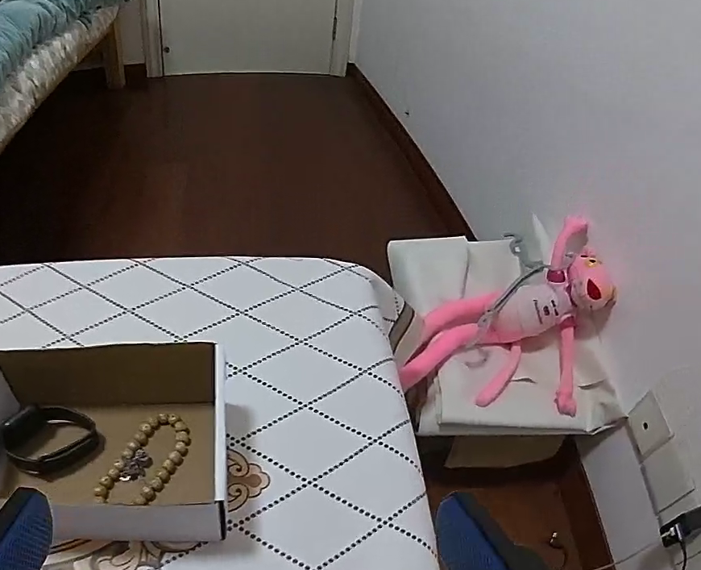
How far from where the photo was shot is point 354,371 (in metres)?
0.42

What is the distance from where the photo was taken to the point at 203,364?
337 mm

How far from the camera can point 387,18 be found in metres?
1.71

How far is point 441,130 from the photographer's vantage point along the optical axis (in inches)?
55.86

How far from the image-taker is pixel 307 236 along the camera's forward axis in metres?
1.28

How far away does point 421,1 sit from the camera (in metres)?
1.40

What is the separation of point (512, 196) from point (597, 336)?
39.6 cm

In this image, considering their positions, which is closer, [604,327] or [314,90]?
[604,327]

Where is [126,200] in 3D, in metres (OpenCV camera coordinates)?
(-0.617, -0.254, 1.290)

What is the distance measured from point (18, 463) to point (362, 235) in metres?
1.11

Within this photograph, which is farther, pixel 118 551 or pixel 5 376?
pixel 5 376

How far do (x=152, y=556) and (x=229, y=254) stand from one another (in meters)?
0.96

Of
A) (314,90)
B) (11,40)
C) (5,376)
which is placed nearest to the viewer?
(5,376)

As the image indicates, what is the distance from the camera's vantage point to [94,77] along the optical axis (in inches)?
75.93

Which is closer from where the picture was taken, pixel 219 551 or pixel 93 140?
pixel 219 551

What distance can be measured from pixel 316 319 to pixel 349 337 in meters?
0.04

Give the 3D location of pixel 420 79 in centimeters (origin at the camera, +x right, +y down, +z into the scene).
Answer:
(25.0, -66.7, 151.7)

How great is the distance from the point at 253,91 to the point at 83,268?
1.75 m

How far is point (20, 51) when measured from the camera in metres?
0.88

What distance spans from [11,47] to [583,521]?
59.70 inches

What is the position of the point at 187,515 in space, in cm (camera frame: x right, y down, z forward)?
(-9.0, 13.1, 25.0)

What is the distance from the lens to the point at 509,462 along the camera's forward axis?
0.78 meters

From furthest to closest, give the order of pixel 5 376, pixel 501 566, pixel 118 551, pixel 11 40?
pixel 11 40, pixel 5 376, pixel 118 551, pixel 501 566
